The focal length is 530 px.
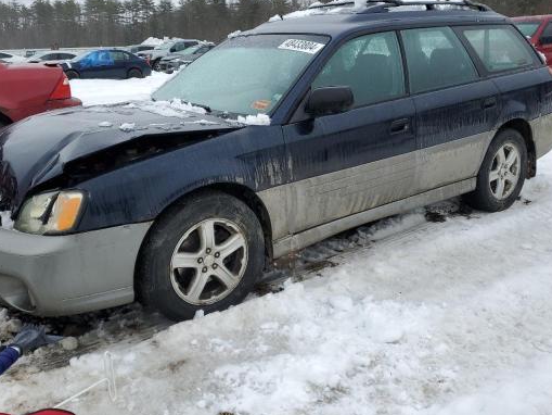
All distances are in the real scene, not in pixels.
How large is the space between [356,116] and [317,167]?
18.9 inches

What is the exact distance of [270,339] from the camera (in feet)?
9.23

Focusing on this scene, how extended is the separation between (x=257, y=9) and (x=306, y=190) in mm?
62146

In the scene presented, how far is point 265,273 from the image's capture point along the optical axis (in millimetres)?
3659

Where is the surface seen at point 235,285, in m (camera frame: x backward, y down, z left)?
(-3.10, 0.45, 0.23)

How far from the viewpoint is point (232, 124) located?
3.13 m

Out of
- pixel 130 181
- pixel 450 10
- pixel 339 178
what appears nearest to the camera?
pixel 130 181

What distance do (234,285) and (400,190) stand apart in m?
1.50

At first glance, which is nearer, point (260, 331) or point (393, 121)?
point (260, 331)

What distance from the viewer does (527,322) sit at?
9.69 ft

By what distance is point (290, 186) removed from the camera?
3229 millimetres

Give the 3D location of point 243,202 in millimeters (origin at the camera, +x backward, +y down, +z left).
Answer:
(-3092, -29, 190)

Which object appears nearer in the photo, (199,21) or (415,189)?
(415,189)

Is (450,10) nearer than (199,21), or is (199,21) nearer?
(450,10)

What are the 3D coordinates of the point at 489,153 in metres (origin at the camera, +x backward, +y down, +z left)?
(-4.46, -0.45, -1.79)

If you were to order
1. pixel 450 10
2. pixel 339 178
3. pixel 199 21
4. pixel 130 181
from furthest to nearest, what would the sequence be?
pixel 199 21, pixel 450 10, pixel 339 178, pixel 130 181

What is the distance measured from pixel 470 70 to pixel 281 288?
243 centimetres

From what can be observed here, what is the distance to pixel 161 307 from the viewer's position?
2851 mm

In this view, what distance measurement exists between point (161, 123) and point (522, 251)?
8.85 feet

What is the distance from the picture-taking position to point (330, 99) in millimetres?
3163

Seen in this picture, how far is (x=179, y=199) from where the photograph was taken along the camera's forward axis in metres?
2.82

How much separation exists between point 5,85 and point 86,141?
3.91 meters

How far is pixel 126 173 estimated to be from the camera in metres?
2.64
